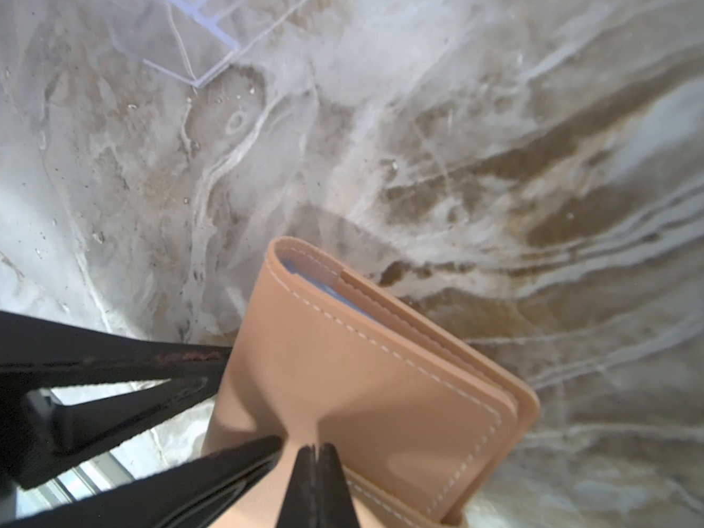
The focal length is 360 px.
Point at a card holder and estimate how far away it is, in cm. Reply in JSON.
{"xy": [347, 372], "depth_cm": 9.1}
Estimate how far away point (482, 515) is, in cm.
10.0
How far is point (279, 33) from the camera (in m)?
0.100
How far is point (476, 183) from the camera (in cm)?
8.5
